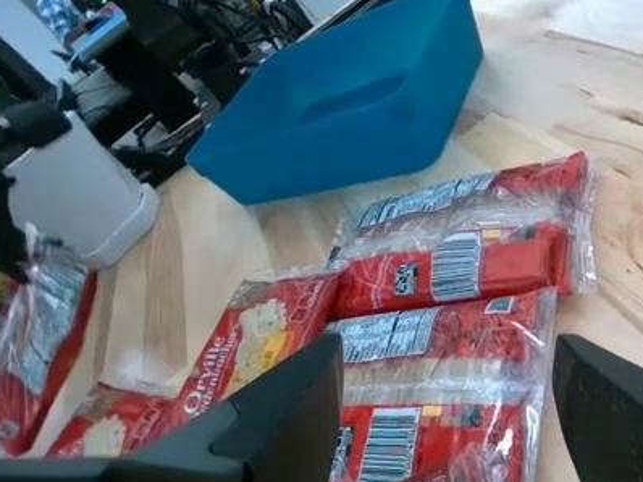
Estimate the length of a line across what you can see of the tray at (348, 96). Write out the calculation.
True size ≈ 27.7 cm
Edge pixels: (200, 175), (481, 52)
Size in pixels = √((481 − 200)² + (175 − 52)²) = 307 px
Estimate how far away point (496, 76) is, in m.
0.443
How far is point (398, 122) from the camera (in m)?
0.355
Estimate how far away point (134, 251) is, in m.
0.604
